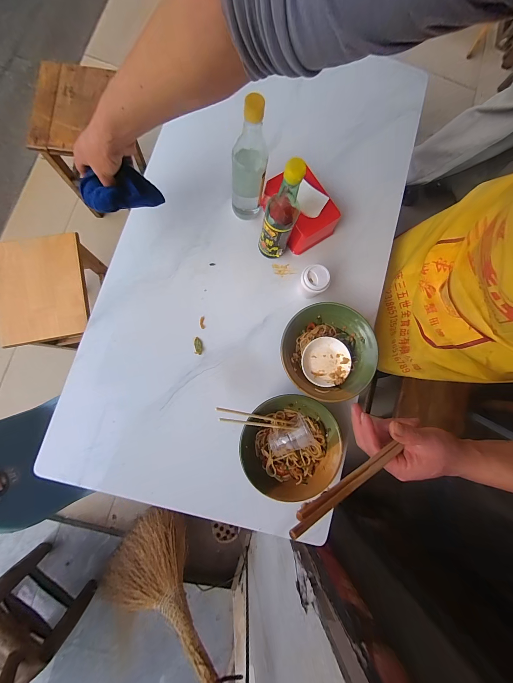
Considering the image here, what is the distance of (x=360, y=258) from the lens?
0.615 metres

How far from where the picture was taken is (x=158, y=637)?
1022 mm

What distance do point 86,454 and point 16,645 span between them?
730 mm

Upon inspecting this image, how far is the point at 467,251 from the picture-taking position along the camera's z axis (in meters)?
0.479

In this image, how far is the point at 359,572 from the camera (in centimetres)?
65.3

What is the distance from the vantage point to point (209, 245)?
0.606m

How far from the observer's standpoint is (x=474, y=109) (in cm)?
96.1

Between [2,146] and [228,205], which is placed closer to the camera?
[228,205]

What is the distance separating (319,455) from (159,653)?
1.205 metres

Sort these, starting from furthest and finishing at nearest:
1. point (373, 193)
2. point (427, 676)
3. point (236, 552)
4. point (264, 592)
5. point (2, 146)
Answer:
point (2, 146) → point (236, 552) → point (264, 592) → point (373, 193) → point (427, 676)

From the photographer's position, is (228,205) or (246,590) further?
(246,590)

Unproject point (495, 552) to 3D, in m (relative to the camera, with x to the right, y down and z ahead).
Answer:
(0.840, 0.742, 0.949)

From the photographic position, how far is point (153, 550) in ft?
3.113

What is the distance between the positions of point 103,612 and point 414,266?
1.613m

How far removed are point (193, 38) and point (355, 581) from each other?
3.044ft

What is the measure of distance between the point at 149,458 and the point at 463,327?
67.5 cm

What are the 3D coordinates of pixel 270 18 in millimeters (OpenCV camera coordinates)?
(11, -249, 208)

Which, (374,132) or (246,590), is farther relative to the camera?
(246,590)

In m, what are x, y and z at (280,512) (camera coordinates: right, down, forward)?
(0.048, 0.352, 0.556)

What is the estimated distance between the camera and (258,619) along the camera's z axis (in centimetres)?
75.0

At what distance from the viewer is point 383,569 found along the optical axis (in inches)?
27.75

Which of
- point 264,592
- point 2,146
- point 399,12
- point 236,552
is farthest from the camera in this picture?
point 2,146

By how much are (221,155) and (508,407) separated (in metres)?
1.337
